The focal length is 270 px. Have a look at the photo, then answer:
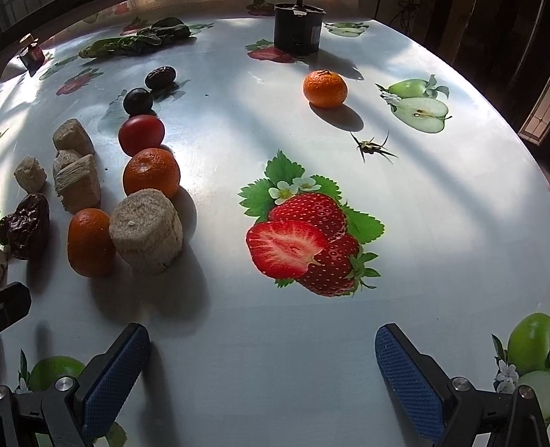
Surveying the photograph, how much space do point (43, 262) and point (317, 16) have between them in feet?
1.162

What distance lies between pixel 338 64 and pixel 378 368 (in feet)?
0.993

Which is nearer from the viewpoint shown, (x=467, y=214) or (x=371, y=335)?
(x=371, y=335)

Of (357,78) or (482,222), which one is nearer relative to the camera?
(482,222)

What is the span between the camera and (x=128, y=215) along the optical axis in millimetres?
107

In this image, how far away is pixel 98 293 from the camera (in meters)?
0.114

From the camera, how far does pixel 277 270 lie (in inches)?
4.96

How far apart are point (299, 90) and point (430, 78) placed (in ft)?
0.501

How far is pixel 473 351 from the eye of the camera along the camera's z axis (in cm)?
10.2

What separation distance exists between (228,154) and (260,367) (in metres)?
0.127

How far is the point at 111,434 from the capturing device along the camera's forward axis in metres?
0.076

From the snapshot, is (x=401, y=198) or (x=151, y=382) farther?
(x=401, y=198)

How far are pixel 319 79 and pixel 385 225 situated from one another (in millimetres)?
124

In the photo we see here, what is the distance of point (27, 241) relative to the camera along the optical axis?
0.110 meters

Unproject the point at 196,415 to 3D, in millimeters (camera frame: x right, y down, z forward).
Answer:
(-31, 78, 87)

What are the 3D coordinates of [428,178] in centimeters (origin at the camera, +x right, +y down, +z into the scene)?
(10.8, -3.3, 16.9)

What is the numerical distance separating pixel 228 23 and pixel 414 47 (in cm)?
30.0

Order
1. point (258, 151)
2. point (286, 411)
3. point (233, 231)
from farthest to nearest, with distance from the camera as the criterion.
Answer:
1. point (258, 151)
2. point (233, 231)
3. point (286, 411)

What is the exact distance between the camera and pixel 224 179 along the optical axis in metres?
0.157

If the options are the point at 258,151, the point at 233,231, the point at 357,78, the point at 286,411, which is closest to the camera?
the point at 286,411

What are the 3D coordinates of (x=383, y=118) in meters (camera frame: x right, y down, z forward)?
(0.093, -0.091, 0.209)

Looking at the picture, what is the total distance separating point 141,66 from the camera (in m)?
0.265

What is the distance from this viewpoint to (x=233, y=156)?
0.168 meters
